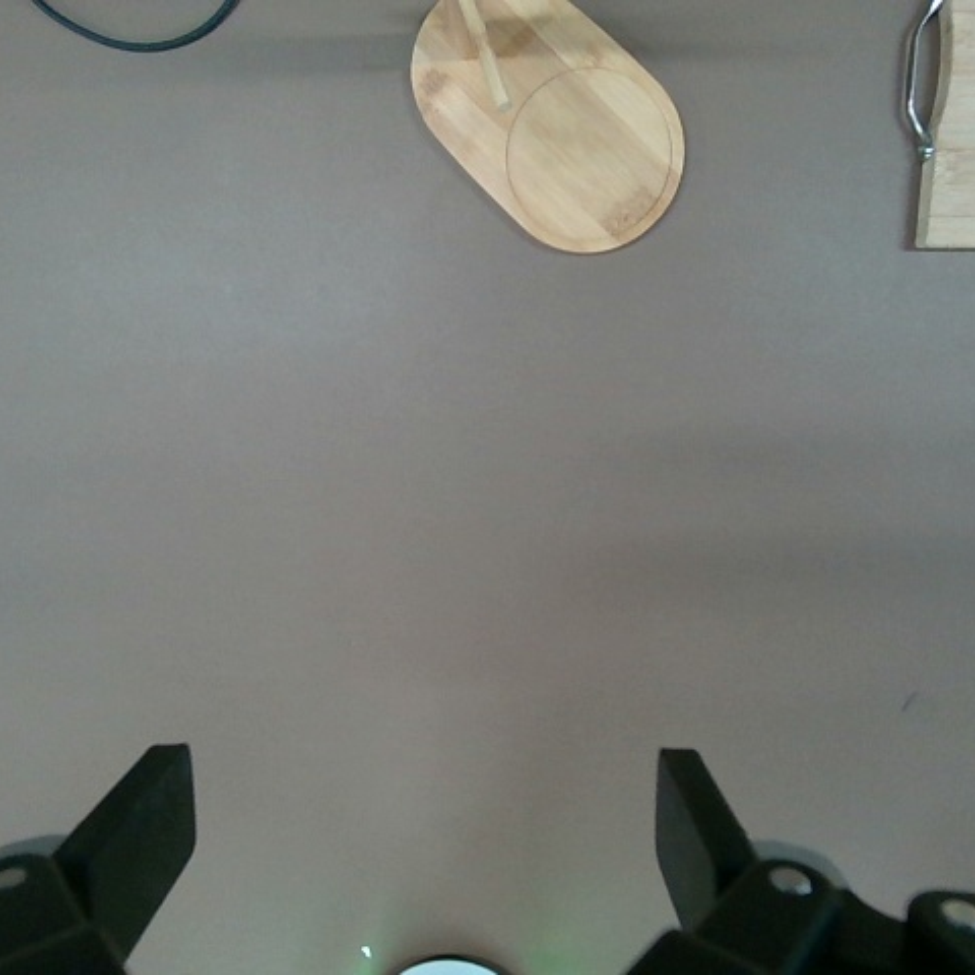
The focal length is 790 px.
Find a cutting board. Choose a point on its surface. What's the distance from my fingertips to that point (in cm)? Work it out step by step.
Where the fingertips would meet: at (424, 794), depth: about 16.4 cm
Cutting board: at (581, 161), depth: about 57.0 cm
Ahead = object depth - fingertip depth = 57.0 - 16.4 = 40.6 cm
Right of the fingertips: about 8.9 cm
Down from the fingertips: about -30.5 cm
Total distance = sqrt(ahead^2 + right^2 + down^2) = sqrt(40.6^2 + 8.9^2 + (-30.5)^2) = 51.6 cm
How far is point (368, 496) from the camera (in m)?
0.631
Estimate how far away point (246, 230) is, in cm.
59.8
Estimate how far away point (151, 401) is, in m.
0.624
